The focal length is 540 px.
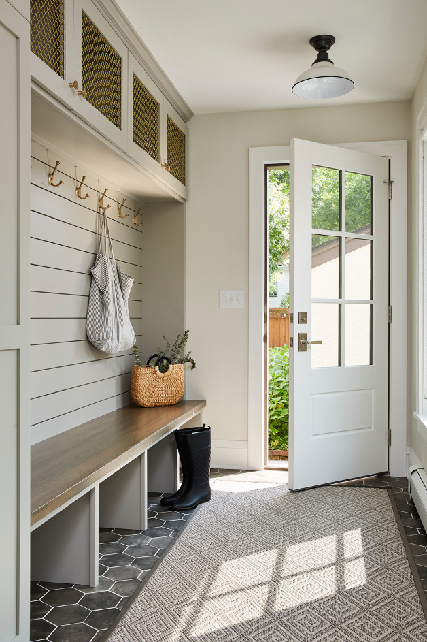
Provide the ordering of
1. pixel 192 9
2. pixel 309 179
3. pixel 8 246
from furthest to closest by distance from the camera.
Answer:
pixel 309 179
pixel 192 9
pixel 8 246

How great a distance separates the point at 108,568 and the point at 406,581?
1206 millimetres

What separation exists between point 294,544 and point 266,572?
0.32 meters

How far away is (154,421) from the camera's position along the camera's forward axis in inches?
116

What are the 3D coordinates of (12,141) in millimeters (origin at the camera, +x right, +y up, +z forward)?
(-552, 493, 1485)

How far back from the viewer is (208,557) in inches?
93.2

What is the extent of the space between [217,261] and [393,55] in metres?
1.63

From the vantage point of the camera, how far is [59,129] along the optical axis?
7.13ft

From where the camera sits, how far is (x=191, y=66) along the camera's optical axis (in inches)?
121

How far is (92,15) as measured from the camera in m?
2.21

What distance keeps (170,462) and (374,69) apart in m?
2.56

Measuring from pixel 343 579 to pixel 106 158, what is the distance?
2.13m

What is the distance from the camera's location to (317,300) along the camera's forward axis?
3.29 metres

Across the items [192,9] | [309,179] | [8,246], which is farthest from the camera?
[309,179]

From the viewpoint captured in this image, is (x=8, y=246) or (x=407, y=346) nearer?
(x=8, y=246)

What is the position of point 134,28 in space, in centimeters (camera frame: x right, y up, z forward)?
(-39, 143, 265)

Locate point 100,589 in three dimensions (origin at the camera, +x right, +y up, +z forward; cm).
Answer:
(-43, -103, 208)

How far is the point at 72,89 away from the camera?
1987 millimetres

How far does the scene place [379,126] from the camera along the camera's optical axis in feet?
11.9

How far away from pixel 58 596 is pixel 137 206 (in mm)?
2456

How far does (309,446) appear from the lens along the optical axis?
326 centimetres

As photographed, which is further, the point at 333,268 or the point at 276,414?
the point at 276,414
